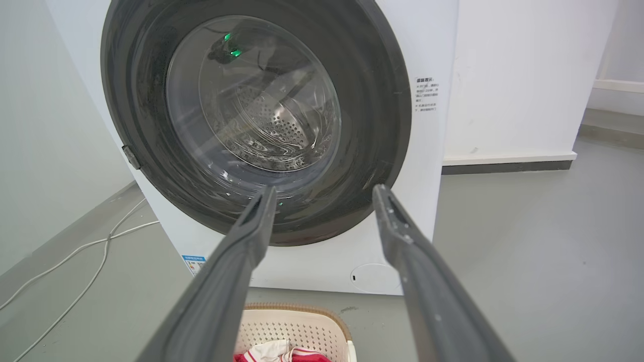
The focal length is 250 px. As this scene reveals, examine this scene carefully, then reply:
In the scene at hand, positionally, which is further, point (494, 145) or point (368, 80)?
point (494, 145)

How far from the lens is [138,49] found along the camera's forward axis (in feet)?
1.202

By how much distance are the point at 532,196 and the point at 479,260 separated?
39.7 centimetres

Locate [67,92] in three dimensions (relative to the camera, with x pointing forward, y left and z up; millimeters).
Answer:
(980, 1041, 357)

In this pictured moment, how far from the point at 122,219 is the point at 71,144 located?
382 millimetres

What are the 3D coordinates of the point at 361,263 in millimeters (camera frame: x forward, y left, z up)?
(561, -94, -193)

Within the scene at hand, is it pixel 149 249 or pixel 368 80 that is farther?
pixel 149 249

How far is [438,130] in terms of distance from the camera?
0.375m

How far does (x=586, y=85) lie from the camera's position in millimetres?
780

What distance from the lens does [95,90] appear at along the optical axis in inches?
16.84

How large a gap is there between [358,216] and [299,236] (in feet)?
0.415

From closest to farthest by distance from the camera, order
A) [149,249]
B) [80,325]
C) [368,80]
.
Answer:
[368,80], [80,325], [149,249]

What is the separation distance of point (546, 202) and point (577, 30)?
1.791 feet

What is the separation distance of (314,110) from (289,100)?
0.049 m

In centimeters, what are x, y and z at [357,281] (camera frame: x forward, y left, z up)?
(59.6, -9.2, -24.8)

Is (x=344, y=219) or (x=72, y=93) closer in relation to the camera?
(x=344, y=219)

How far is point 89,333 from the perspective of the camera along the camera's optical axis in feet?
2.159

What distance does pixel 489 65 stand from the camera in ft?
2.624

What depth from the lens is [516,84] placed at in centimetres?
81.7

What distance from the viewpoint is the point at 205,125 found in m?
0.477

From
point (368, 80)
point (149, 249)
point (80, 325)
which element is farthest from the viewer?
point (149, 249)

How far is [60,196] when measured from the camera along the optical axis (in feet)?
3.225

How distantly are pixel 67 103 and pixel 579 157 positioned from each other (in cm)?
215.3
